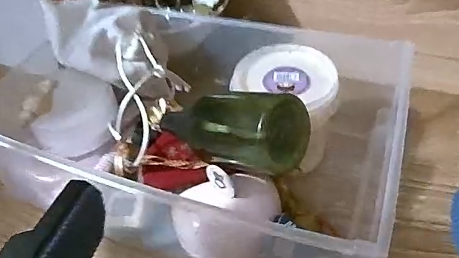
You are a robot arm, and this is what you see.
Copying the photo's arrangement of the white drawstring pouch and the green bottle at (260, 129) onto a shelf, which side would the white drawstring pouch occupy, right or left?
Left.

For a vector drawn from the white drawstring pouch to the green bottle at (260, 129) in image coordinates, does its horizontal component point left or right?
Right.

